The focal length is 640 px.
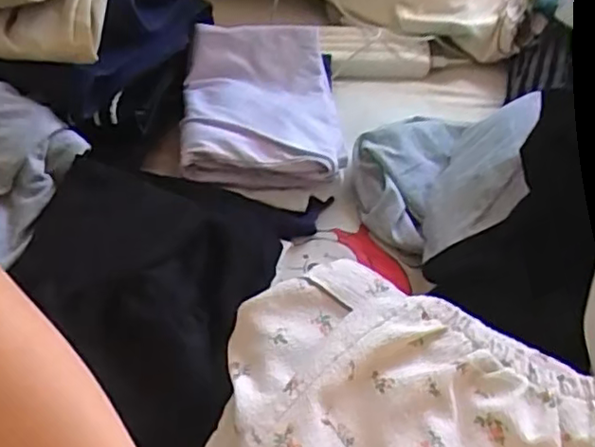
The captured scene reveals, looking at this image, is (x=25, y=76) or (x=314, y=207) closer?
(x=25, y=76)

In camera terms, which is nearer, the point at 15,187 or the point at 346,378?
the point at 346,378

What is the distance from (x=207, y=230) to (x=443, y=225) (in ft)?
0.650

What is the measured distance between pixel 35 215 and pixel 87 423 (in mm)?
278

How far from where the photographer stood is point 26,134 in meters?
0.470

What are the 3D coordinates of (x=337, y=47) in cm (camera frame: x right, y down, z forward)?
(4.5, -19.8, 72.0)

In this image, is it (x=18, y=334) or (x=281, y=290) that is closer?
(x=18, y=334)

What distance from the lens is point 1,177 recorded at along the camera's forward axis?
1.508 feet

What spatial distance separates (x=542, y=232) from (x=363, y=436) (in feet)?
0.757

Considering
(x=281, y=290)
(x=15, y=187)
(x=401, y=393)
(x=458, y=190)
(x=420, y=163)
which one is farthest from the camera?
(x=420, y=163)

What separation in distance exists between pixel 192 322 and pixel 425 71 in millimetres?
460

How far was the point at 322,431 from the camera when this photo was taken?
33.9 cm

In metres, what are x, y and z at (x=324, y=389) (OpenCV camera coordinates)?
(0.015, 0.091, 0.349)

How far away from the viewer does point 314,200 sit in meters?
0.574

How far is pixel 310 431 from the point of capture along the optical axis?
0.333 metres

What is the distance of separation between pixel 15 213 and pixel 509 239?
0.373m

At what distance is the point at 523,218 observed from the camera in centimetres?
49.4

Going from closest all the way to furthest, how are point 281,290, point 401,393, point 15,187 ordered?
point 401,393 → point 281,290 → point 15,187

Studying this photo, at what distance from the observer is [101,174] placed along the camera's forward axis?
1.604 ft

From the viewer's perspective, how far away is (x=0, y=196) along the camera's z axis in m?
0.464

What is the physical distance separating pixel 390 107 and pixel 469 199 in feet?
0.752

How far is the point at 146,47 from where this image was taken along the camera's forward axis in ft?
1.749

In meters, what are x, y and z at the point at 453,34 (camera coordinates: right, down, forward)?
(0.181, -0.220, 0.742)
